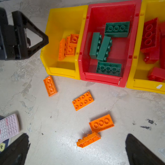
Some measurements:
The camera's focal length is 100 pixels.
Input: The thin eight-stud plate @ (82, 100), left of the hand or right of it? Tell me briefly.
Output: Should be right.
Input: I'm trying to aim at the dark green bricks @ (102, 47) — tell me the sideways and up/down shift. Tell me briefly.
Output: That's 7.4 centimetres to the right and 5.2 centimetres up.
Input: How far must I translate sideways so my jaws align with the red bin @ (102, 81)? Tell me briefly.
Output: My estimate is 7.1 centimetres to the right.
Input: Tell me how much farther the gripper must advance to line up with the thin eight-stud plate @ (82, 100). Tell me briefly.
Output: Roughly 19.2 centimetres ahead of the tips.
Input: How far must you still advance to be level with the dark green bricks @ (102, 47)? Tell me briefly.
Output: 22.9 centimetres in the pointing direction.
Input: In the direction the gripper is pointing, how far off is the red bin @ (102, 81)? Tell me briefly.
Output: About 18.2 centimetres.
